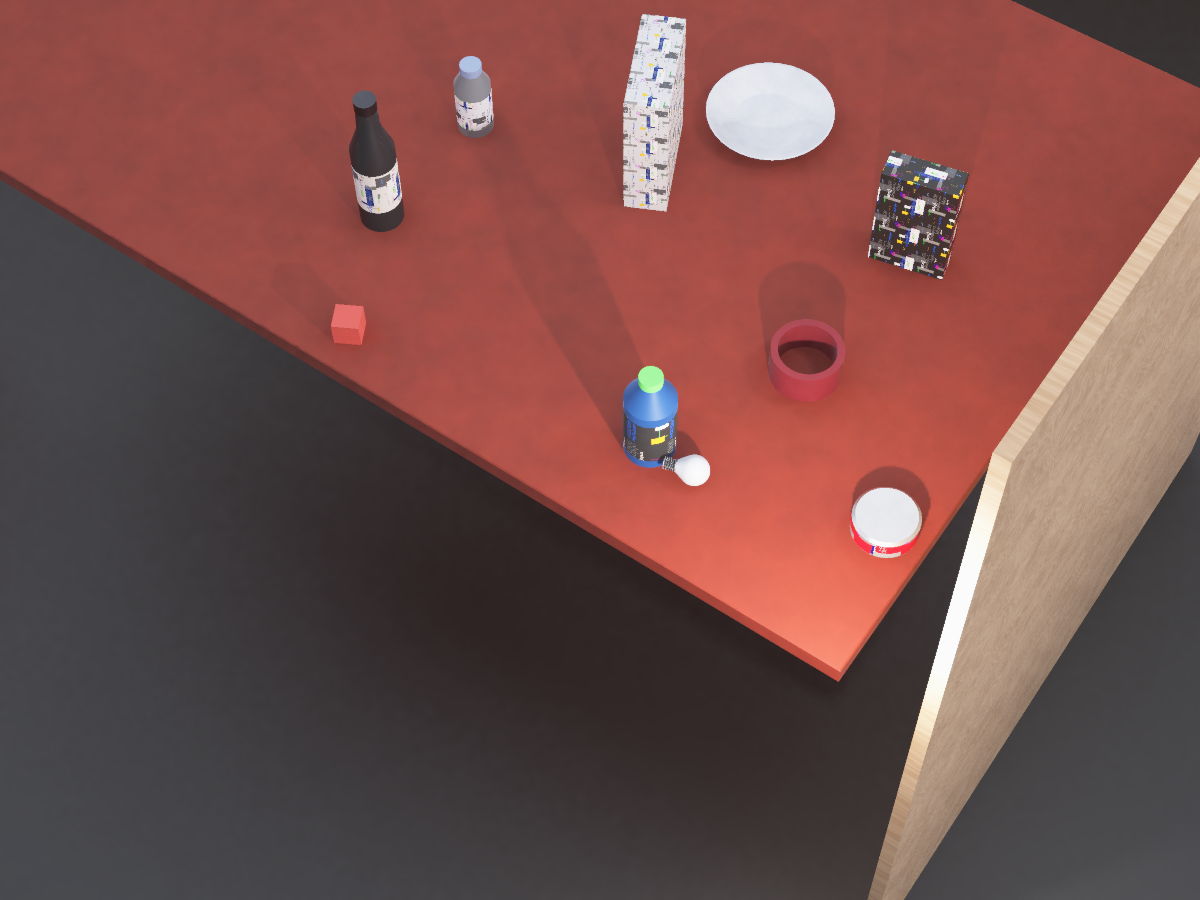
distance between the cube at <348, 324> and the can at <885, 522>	0.73 m.
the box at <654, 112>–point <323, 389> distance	1.18 m.
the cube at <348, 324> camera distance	2.67 m.
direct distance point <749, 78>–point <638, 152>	0.29 m.
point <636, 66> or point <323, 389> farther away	Point <323, 389>.
